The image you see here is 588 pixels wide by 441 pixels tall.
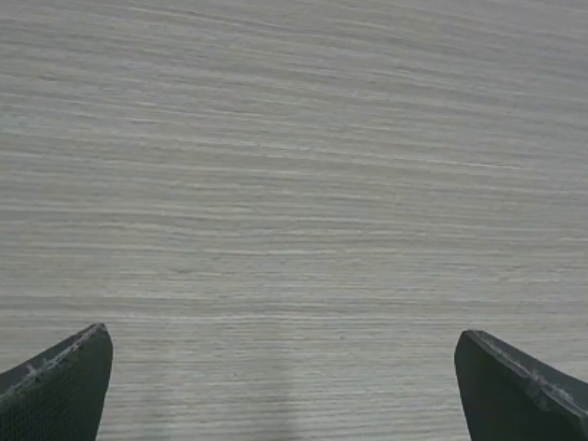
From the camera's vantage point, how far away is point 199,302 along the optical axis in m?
0.28

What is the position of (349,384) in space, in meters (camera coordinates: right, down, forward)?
(0.027, 0.081, 0.278)

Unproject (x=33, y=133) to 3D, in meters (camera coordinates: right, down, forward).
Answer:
(-0.133, -0.044, 0.300)

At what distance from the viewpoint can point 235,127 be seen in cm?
33.5

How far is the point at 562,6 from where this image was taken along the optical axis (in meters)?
0.48

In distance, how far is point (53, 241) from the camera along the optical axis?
275mm

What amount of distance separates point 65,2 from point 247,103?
4.75 inches

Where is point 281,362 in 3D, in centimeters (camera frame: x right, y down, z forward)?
(-0.6, 6.9, 27.5)

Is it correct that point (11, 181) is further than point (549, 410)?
Yes

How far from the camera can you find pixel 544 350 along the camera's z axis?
0.32m

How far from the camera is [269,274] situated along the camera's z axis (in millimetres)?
296

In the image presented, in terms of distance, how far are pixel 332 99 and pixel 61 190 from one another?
16.9 cm

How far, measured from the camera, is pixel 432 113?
1.250 feet

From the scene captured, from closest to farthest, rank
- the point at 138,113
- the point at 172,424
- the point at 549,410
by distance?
the point at 549,410
the point at 172,424
the point at 138,113

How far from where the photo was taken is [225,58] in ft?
1.18

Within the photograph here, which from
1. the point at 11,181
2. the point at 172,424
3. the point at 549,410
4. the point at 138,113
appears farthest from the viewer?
the point at 138,113

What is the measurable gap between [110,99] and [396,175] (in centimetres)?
16.7

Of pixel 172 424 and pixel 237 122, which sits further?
pixel 237 122

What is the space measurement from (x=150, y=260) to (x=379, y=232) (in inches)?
4.97

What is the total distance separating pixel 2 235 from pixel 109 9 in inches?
6.19

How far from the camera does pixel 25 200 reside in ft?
0.93

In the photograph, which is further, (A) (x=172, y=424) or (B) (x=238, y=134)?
(B) (x=238, y=134)

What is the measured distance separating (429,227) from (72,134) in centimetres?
20.2
